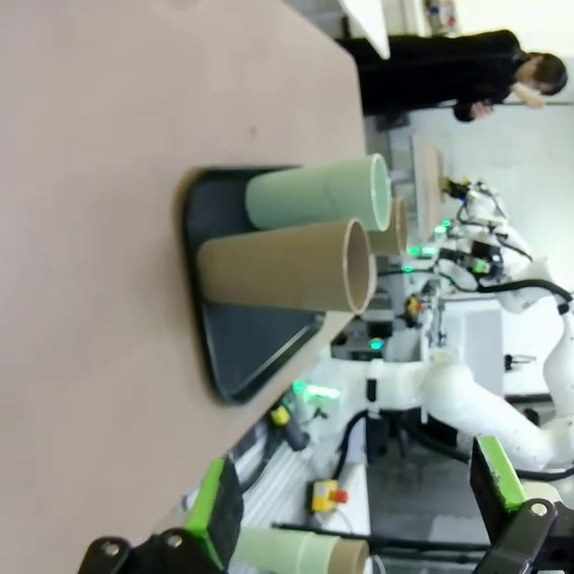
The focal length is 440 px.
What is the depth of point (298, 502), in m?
0.994
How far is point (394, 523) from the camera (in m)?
3.618
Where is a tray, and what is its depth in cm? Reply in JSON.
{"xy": [252, 360], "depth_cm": 52.5}
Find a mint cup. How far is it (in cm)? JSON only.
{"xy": [312, 197], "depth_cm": 47.2}
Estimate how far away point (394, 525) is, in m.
3.587
